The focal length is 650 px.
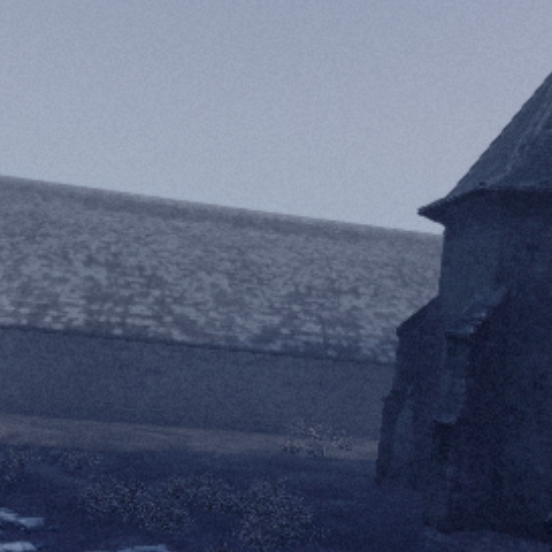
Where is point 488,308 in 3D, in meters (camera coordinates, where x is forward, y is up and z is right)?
(13.76, -0.70, 4.51)

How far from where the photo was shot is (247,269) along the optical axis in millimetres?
27470

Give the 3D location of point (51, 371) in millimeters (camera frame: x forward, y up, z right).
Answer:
(22598, -3345, -7859)

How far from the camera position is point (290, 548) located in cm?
1123

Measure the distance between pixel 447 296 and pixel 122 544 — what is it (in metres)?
9.91

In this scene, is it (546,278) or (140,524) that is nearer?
(140,524)

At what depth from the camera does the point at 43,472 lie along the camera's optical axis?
572 inches

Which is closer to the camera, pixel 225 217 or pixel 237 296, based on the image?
pixel 237 296

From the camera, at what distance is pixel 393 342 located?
2555 cm

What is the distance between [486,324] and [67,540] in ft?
29.9

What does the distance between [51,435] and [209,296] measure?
8.85 meters

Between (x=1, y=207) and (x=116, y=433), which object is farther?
(x=1, y=207)

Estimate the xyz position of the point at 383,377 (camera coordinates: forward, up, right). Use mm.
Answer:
(24771, -3896, 4101)

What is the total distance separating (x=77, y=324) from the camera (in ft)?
75.1

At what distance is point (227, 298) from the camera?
2572cm

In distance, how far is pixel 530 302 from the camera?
13794 mm

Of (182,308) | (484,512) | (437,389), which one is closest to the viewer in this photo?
(484,512)

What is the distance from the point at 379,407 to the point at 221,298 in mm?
7437

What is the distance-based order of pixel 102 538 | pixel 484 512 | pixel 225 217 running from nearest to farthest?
1. pixel 102 538
2. pixel 484 512
3. pixel 225 217

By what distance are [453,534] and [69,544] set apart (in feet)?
24.6

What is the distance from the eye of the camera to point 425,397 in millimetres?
16652

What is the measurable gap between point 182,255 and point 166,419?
728cm

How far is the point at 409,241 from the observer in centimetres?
3170
